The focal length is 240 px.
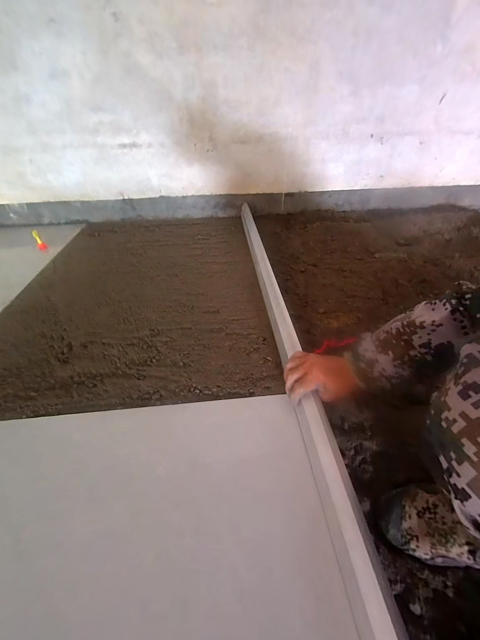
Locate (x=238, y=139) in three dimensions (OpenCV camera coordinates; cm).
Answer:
(-0.7, -85.0, 114.7)

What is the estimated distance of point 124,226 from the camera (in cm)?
129.6

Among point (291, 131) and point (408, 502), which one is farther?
point (291, 131)

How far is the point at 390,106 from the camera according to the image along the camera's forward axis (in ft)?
3.752

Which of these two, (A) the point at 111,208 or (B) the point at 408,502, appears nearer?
(B) the point at 408,502

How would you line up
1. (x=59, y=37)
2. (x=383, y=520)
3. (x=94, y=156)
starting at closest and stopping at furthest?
1. (x=383, y=520)
2. (x=59, y=37)
3. (x=94, y=156)

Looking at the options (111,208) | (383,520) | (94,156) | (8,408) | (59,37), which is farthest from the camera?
(111,208)

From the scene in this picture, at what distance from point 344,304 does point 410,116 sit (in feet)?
3.761

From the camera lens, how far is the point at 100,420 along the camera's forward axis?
1.597 ft

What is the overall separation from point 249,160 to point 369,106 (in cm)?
59.4

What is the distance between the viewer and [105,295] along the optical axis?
0.862 meters

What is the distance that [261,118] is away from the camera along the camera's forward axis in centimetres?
111.8

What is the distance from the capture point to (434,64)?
107.0 cm

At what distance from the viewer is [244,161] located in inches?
47.69

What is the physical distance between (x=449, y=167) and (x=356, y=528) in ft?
5.929

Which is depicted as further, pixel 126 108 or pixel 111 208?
pixel 111 208

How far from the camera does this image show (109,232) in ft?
4.072

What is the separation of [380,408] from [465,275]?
64.6cm

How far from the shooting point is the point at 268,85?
1063mm

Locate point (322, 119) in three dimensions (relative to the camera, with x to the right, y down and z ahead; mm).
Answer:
(388, -944, 1148)

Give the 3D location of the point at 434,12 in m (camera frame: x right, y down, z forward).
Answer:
(0.780, -1.235, 0.979)

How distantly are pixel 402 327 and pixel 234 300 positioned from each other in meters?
0.480

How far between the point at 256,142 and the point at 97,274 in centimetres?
94.5
